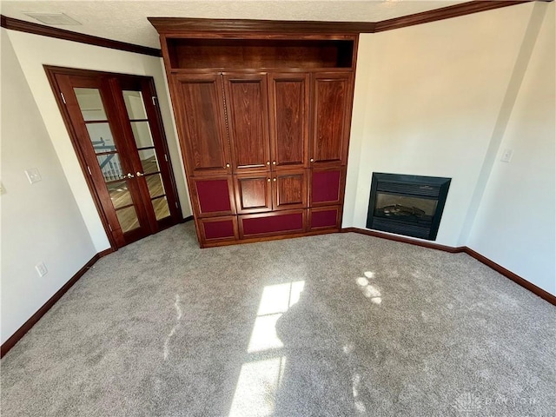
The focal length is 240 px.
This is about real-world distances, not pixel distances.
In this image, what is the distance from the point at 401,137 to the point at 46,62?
11.7 feet

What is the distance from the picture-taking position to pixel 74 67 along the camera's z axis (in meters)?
2.33

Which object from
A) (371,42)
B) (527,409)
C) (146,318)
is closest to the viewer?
(527,409)

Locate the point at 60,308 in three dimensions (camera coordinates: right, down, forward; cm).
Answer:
(-193, 89, 209)

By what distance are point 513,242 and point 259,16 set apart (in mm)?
3123

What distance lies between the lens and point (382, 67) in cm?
244

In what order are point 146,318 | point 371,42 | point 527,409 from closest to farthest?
point 527,409 < point 146,318 < point 371,42

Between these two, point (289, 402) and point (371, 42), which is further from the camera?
point (371, 42)

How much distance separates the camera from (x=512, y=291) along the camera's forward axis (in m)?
2.11

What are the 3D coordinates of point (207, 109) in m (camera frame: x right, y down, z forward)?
(-0.73, -1.01, 2.41)

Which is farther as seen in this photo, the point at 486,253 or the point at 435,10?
the point at 486,253

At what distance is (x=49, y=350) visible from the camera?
171 cm

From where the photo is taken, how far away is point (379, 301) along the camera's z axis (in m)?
2.04

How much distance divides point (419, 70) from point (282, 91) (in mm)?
1339

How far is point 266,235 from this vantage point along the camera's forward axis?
308 centimetres

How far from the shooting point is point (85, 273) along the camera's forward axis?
256cm

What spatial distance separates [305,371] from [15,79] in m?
3.28

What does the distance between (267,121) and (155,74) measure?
66.0 inches

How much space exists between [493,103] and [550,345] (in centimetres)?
195

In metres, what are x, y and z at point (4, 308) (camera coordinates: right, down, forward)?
(-2.02, 0.74, 1.74)

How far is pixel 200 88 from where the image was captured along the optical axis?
2332mm

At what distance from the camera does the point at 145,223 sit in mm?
3211
